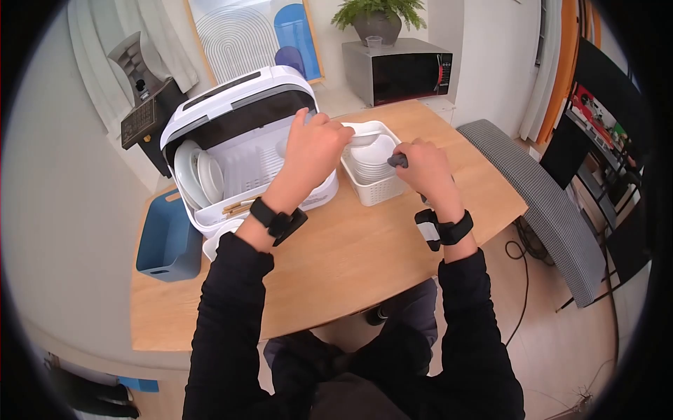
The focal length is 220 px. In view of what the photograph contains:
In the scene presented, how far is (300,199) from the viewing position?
0.283 meters

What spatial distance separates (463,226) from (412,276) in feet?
0.515

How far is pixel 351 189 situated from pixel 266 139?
0.295m

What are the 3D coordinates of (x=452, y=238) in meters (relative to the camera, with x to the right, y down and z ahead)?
(0.171, 0.047, 0.260)

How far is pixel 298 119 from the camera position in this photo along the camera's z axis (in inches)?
11.37

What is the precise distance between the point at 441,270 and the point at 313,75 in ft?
3.359

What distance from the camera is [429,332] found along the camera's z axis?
18.80 inches

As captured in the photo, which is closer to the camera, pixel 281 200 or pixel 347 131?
pixel 281 200

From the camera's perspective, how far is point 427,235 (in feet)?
1.058

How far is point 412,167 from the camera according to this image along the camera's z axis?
31.3cm

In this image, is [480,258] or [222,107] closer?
[480,258]

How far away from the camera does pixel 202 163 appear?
424mm

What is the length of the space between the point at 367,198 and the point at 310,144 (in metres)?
0.229

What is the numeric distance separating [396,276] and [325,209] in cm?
22.0

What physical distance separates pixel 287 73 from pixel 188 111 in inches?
8.56

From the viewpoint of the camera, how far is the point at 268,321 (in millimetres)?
356

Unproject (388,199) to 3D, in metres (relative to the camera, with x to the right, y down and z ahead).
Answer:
(0.138, -0.012, 0.482)

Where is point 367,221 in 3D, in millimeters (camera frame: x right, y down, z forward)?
(84, 37, 462)

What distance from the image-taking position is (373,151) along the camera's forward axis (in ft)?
1.513

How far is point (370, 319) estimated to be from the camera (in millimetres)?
1015
